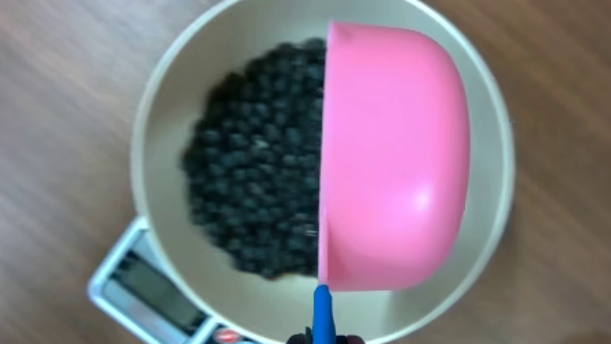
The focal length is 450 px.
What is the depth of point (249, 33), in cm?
22.1
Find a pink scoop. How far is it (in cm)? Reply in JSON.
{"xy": [395, 138], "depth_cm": 10.6}
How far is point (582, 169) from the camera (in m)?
0.308
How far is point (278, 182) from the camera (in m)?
0.246
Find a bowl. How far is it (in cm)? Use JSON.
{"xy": [280, 13], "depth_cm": 21.6}
